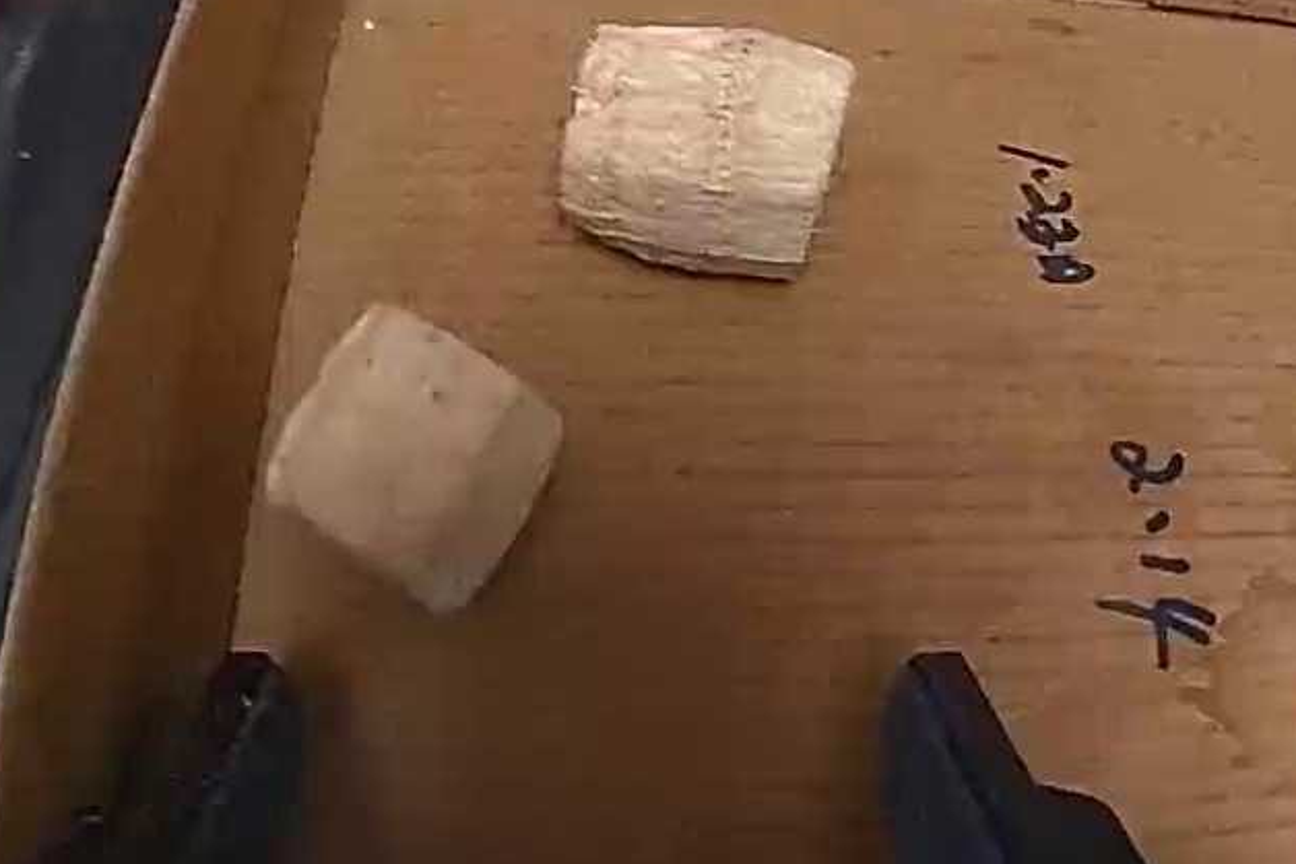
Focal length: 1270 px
To set a sponge in the same half of the image as the rough beige chunk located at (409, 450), should the robot put it in the right or left half?
[A] right [B] left
B
Should the operator aim the camera further right or left to push the rough beige chunk out of the frame sooner?
[A] left [B] right
B
